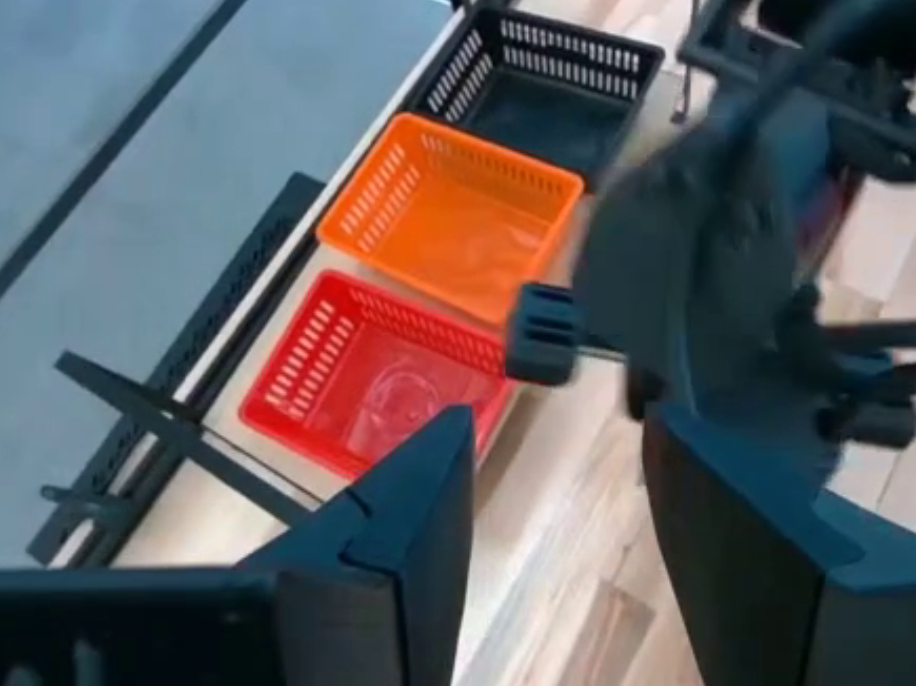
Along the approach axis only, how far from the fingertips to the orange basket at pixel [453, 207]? 43.0 centimetres.
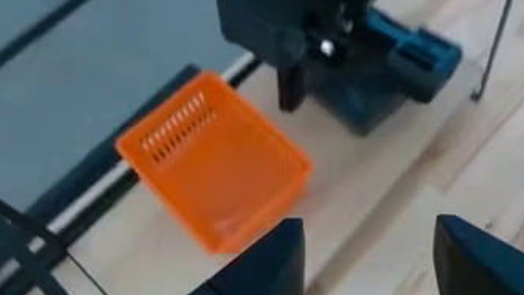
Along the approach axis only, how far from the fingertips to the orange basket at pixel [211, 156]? 39.6 centimetres.
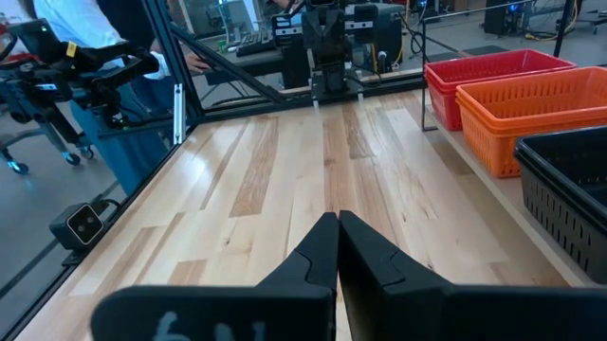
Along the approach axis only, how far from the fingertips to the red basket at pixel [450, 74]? 38.3 centimetres.
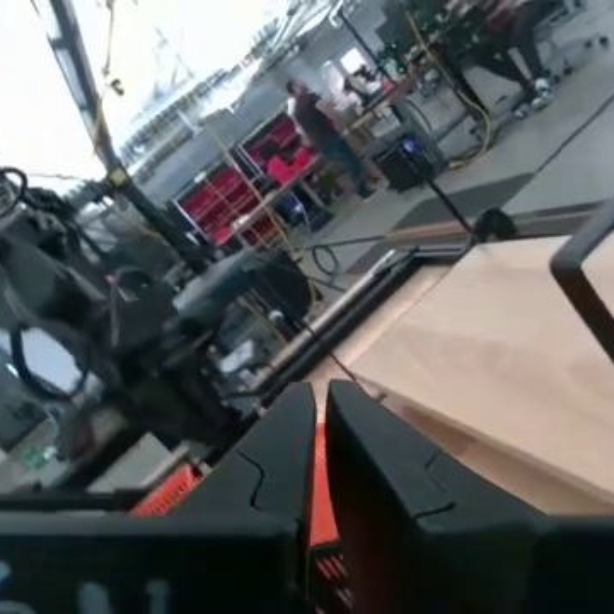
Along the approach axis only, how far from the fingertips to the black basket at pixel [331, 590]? 17.4 centimetres.
